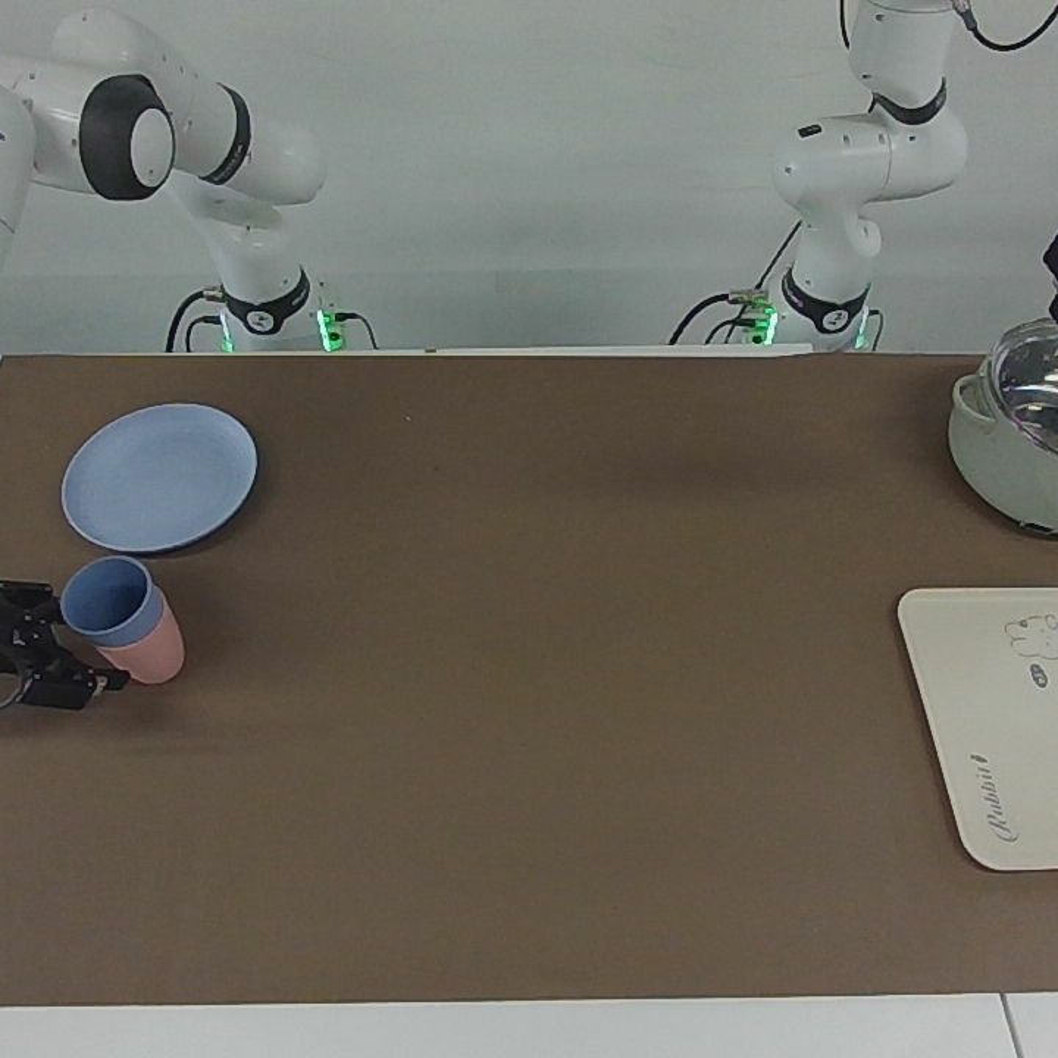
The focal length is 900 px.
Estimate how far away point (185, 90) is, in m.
0.926
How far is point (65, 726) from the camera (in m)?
0.921
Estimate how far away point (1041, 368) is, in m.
1.067
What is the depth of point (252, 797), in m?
0.883
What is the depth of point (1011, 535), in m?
1.078
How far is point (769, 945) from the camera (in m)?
0.814
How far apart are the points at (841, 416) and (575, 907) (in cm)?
70.8
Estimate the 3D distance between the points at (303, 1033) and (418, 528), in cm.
53.3
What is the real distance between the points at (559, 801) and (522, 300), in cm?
131.4
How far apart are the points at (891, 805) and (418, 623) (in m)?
0.523
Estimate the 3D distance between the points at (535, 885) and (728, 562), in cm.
42.6
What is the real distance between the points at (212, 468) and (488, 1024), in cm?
70.7
